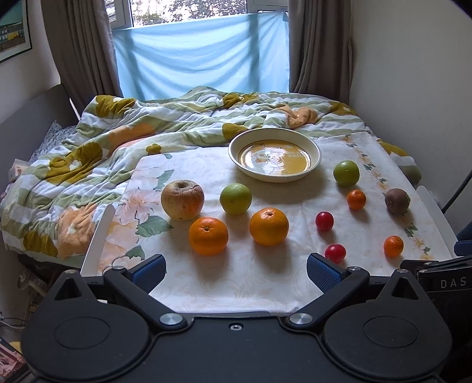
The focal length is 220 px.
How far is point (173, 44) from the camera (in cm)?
120.3
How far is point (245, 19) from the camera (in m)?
1.12
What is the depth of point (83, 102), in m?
1.22
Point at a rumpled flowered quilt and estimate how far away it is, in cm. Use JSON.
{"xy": [88, 147], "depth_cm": 84.8}
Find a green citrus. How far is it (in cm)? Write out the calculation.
Position in the image: (235, 198)
Edges: (227, 185), (244, 212)
Apparent span = sqrt((244 - 227)^2 + (212 - 185)^2) = 32 px
True span ≈ 5.1 cm
Distance = focal length * true span / apparent span = 220 * 5.1 / 32 = 35.1 cm
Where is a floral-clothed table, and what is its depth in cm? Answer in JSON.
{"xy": [236, 289], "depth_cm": 27.6}
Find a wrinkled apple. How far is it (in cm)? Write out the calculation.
Position in the image: (182, 199)
Edges: (160, 200), (204, 200)
Apparent span = 204 - 160 = 44 px
True span ≈ 6.9 cm
Distance = focal length * true span / apparent span = 220 * 6.9 / 44 = 34.5 cm
